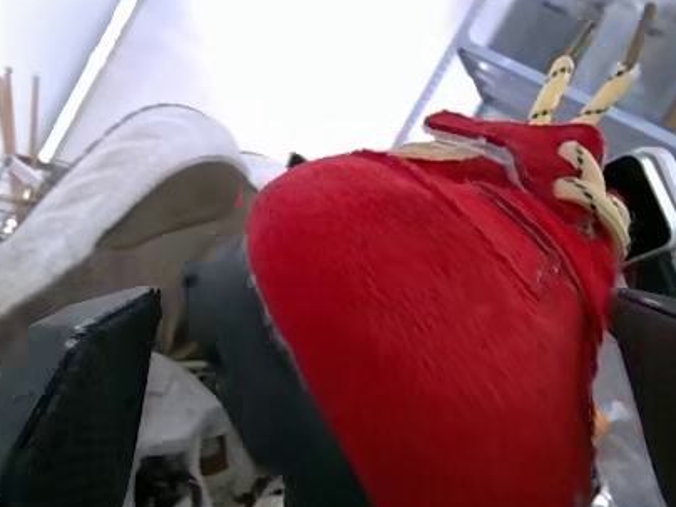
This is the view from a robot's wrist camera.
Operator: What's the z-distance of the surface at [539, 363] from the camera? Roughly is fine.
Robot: I'd say 9 cm.
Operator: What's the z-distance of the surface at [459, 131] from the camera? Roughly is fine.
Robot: I'd say 14 cm.
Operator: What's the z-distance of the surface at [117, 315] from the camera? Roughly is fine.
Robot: I'd say 9 cm.
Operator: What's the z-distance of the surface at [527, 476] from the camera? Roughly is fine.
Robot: I'd say 9 cm.
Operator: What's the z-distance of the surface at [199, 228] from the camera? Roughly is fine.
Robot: I'd say 31 cm.
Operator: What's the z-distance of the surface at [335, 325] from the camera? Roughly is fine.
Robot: I'd say 9 cm.
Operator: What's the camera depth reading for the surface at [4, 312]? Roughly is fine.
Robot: Somewhere near 29 cm.
